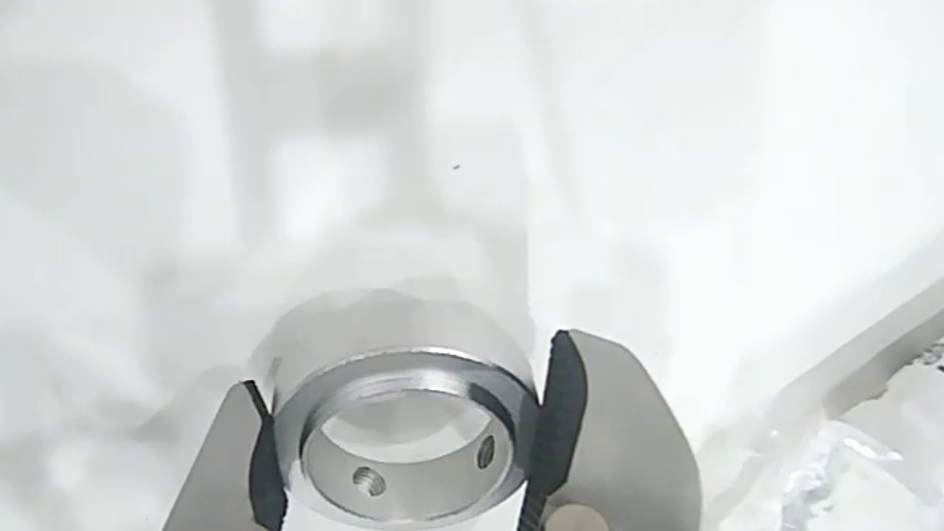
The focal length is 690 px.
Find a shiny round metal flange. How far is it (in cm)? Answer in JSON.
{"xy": [424, 430], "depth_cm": 14.2}
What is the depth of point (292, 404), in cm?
11.0
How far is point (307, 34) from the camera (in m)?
0.105
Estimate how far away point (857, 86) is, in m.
0.120
